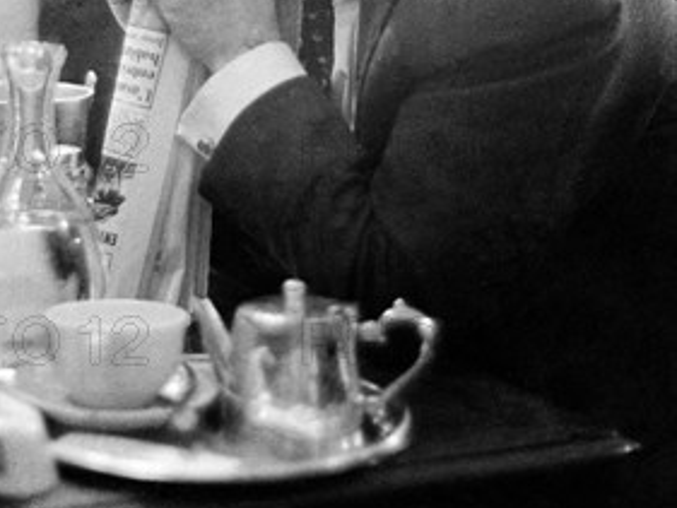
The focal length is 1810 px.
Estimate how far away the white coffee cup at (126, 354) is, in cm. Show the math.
Endpoints: (46, 321), (189, 321)
Actual span ~ 11.0 cm
Span in pixels = 189 - 46 = 143 px
Distance from the camera = focal length * actual span / span in pixels = 1810 * 11.0 / 143 = 139.2 cm
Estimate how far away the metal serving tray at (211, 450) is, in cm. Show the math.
Endpoints: (56, 463), (411, 436)
Actual span ~ 25.9 cm
Span in pixels = sqrt((411 - 56)**2 + (463 - 436)**2) = 356 px
Distance from the camera = focal length * actual span / span in pixels = 1810 * 25.9 / 356 = 131.7 cm
